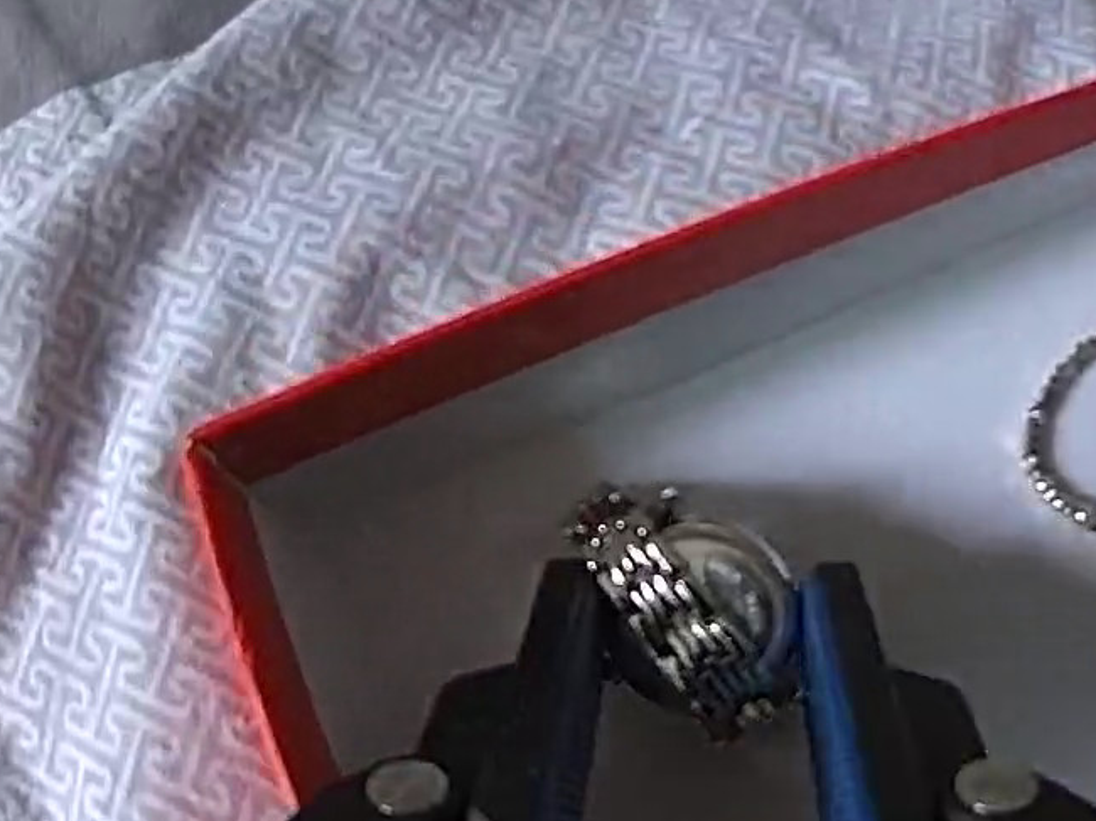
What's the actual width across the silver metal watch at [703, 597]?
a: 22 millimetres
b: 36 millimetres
a
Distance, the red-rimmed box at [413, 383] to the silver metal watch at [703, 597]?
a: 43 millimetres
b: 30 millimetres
a
